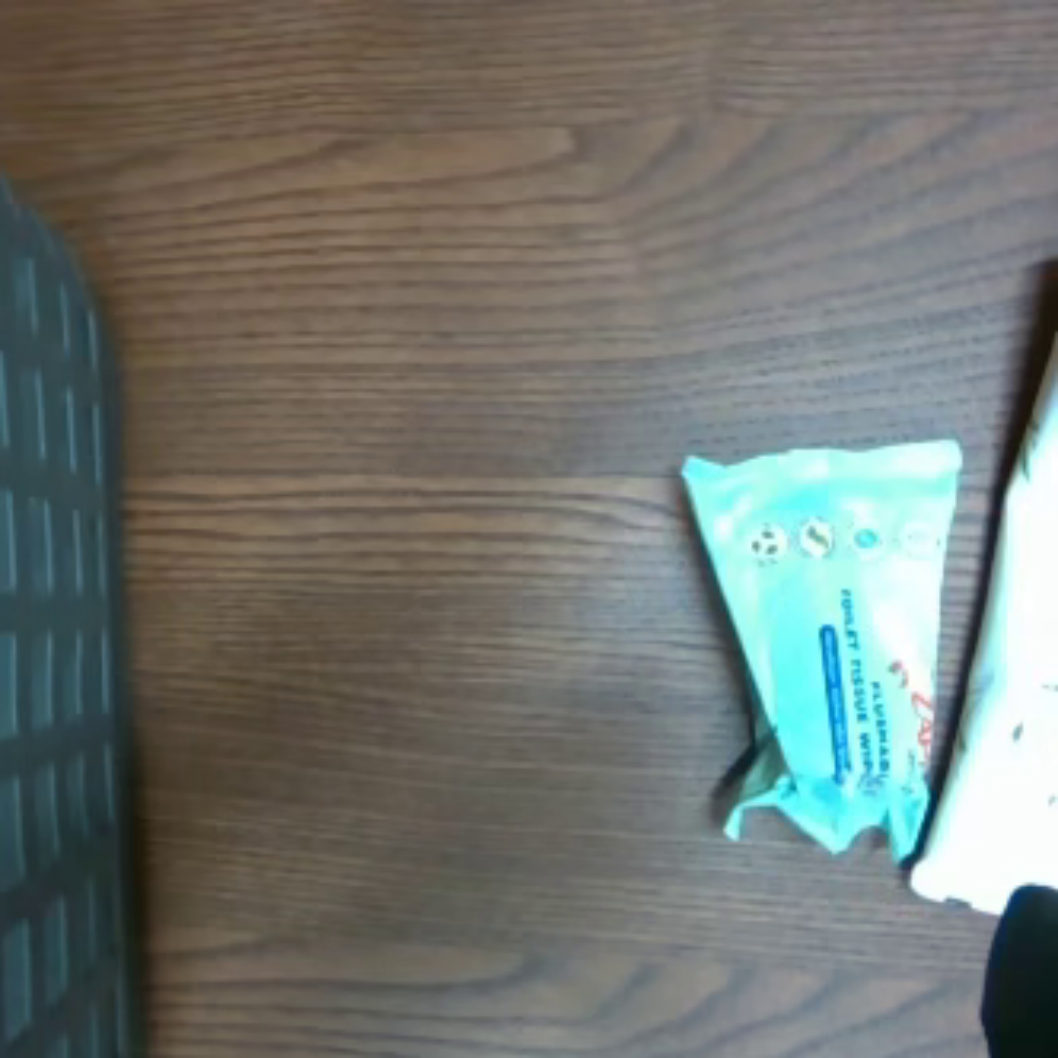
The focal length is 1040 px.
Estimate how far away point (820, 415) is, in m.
0.34
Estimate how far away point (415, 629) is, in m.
0.36
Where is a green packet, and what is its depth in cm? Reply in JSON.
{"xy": [820, 521], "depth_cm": 31.5}
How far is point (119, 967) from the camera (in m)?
0.35
